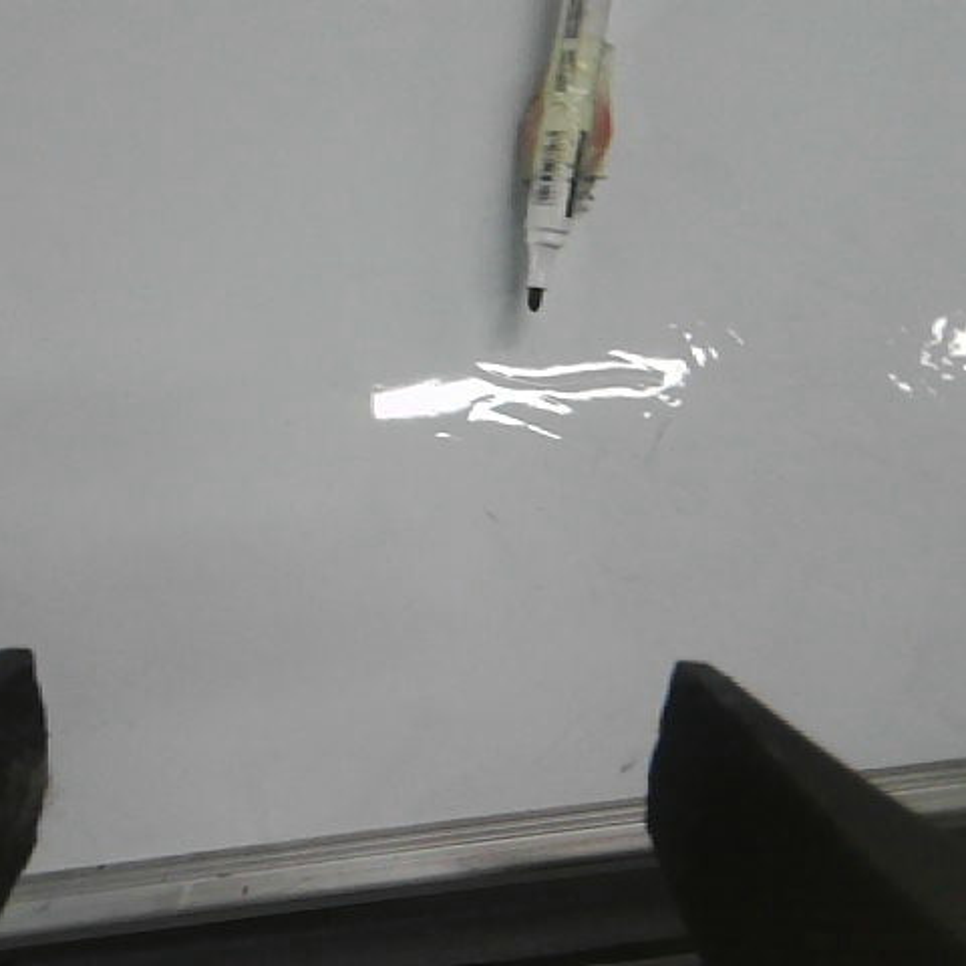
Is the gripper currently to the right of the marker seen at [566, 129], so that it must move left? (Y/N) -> N
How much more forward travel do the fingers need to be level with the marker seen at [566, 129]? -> 23.2 centimeters
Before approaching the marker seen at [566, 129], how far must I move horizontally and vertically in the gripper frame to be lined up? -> right by 7.1 centimeters; up by 5.4 centimeters
